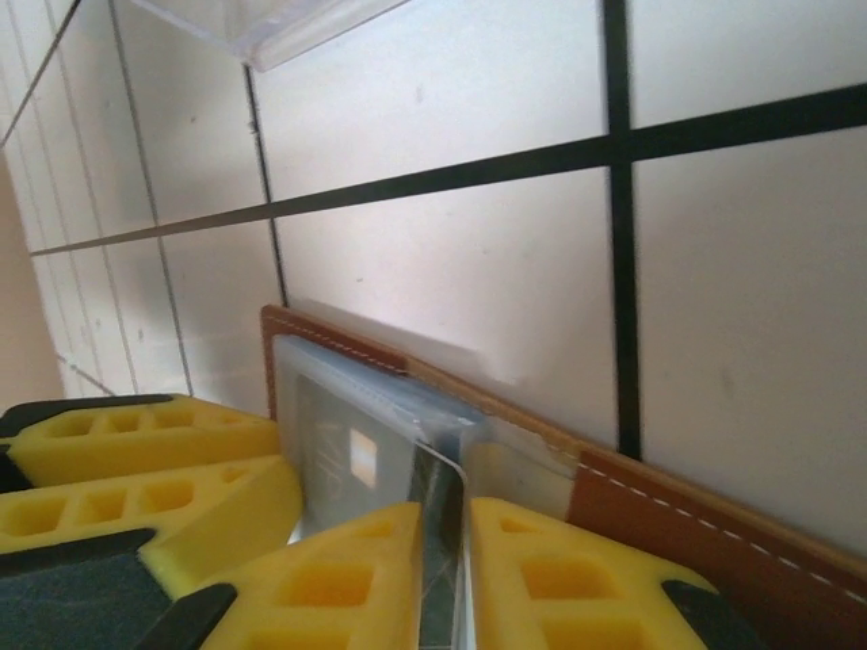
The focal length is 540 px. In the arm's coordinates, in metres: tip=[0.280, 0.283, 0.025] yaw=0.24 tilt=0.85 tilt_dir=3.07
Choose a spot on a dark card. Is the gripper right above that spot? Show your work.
Dark card: at (440, 508)
Going straight down, the gripper lands at: (450, 524)
Offset right in the image ≈ -0.002 m
Offset up in the image ≈ 0.003 m
Image right, in the arm's axes = (cos(yaw), sin(yaw)) = (cos(0.24), sin(0.24)) = (0.971, 0.238)
Image up, in the arm's axes = (-sin(yaw), cos(yaw)) = (-0.238, 0.971)
Move = offset right × image right + offset up × image up = -0.002 × (0.971, 0.238) + 0.003 × (-0.238, 0.971) = (-0.003, 0.002) m
Target = tip + move = (0.280, 0.283) + (-0.003, 0.002) = (0.277, 0.285) m
Length of the move = √((-0.003)² + 0.002²) = 0.004 m
Lined up (within 0.02 m)? 0.004 < 0.02, so yes
